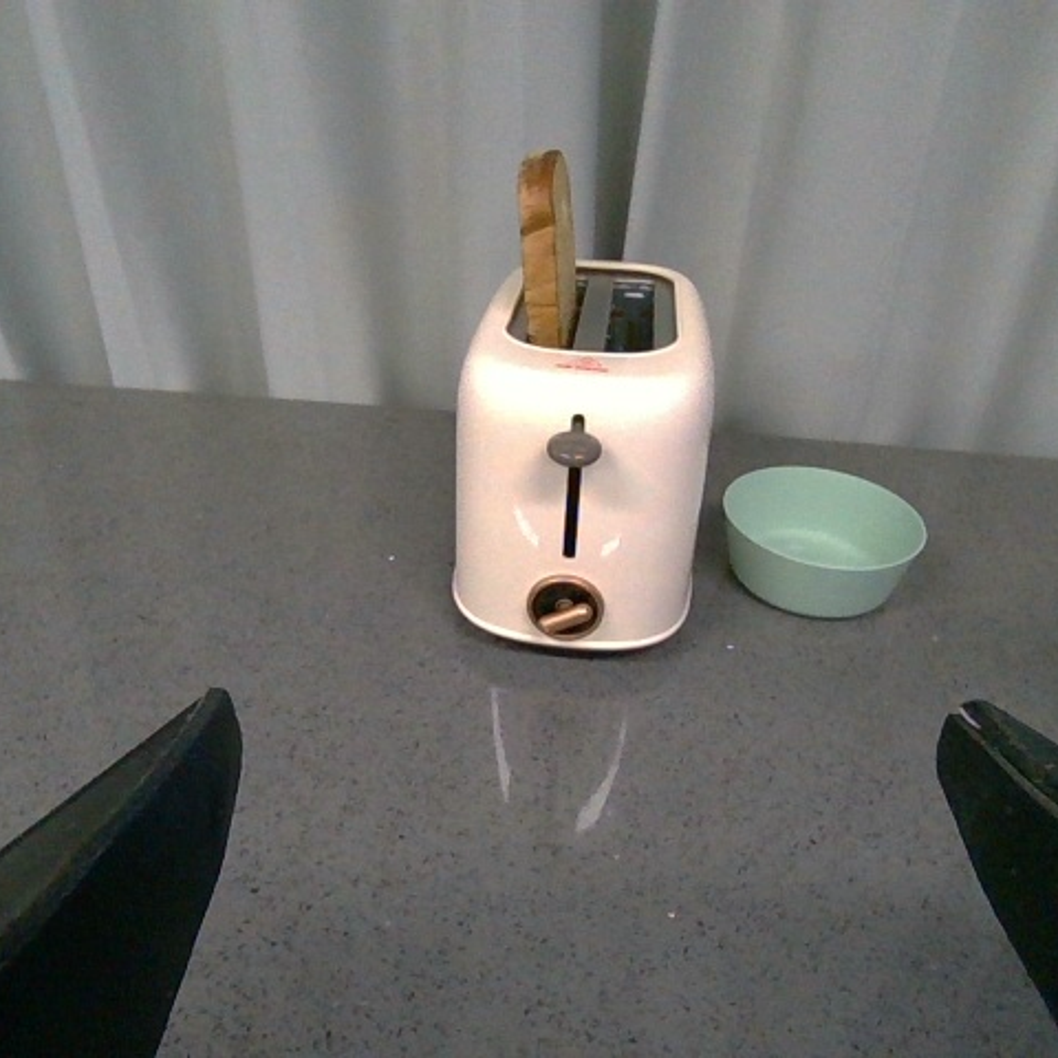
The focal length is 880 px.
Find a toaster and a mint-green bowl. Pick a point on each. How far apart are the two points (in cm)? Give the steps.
Toaster: at (583, 477), depth: about 41.1 cm
Mint-green bowl: at (823, 541), depth: about 58.9 cm
Gap across the image: about 18.0 cm
Depth gap = 58.9 - 41.1 = 17.8 cm
Distance = sqrt(gap across the image^2 + depth gap^2) = sqrt(18.0^2 + 17.8^2) = 25.3 cm
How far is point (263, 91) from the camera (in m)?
0.640
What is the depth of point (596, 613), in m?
0.445
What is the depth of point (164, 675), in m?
0.471
